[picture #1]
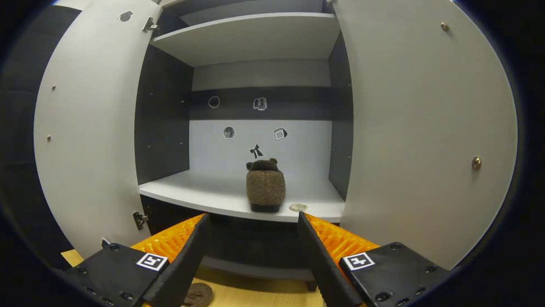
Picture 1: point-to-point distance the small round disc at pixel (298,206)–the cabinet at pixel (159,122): 0.459 metres
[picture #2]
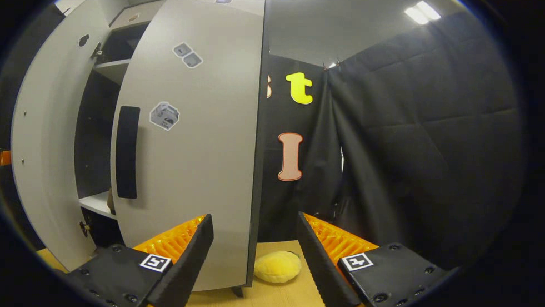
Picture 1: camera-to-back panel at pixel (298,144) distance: 0.587 metres
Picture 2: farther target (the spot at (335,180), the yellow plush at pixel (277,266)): The spot at (335,180)
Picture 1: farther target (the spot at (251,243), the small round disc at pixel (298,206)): The spot at (251,243)
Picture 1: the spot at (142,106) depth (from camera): 0.356 metres
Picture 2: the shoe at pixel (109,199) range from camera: 0.284 metres
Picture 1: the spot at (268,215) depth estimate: 0.305 metres
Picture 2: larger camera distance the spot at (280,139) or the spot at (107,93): The spot at (280,139)
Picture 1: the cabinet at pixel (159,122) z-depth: 0.442 metres
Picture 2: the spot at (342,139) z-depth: 1.085 metres
